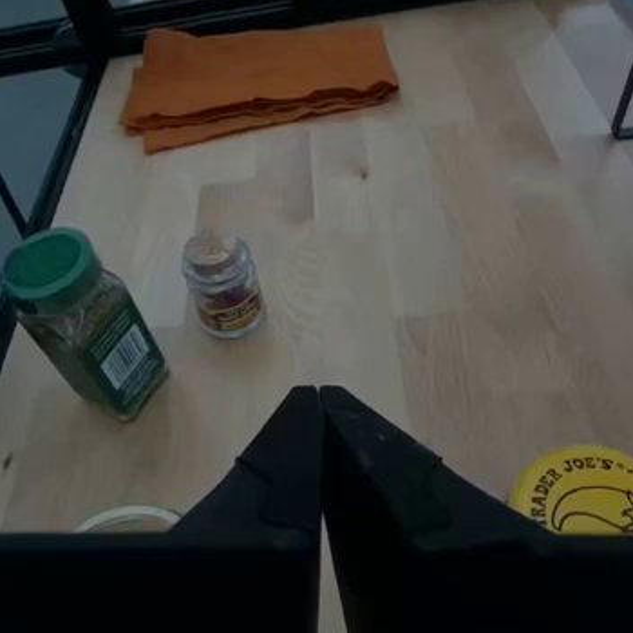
Question: Is the small amber jar at (221,284) small enough across to fit a 0.084 metres opening?
(1) No
(2) Yes
Answer: (2)

Question: Width of the green-lidded oregano jar at (82,326) please.
(1) 0.032 metres
(2) 0.051 metres
(3) 0.082 metres
(4) 0.131 metres
Answer: (2)

Question: How long do you think the small amber jar at (221,284) is?
(1) 0.140 metres
(2) 0.068 metres
(3) 0.288 metres
(4) 0.033 metres
Answer: (2)

